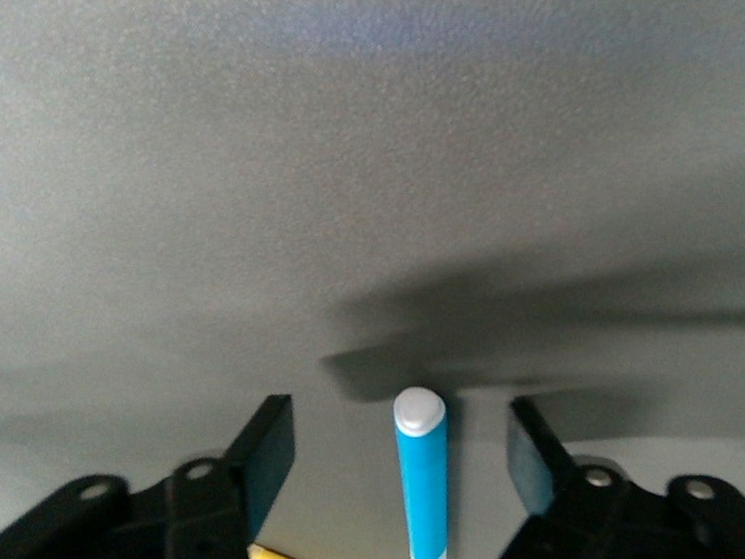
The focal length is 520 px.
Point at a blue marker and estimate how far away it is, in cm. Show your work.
Position in the image: (418, 409)
Opposite edges: (402, 472), (446, 472)
Size in the image = 446 − 402 = 44 px
Physical size ≈ 1.3 cm
Distance from the camera = focal length × physical size ÷ size in the image = 520 × 1.3 ÷ 44 = 15.4 cm
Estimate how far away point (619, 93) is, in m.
0.087
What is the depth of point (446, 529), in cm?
18.3
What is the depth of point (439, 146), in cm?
10.1
